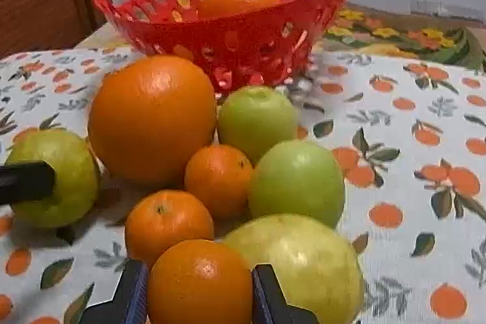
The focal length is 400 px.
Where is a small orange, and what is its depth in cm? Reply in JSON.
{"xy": [170, 218], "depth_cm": 19.5}
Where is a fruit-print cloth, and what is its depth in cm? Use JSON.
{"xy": [459, 226], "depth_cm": 19.7}
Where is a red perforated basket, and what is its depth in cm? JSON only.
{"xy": [151, 0], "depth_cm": 41.6}
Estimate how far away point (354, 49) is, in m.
1.029
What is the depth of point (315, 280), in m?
0.132
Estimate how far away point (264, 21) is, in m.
0.263
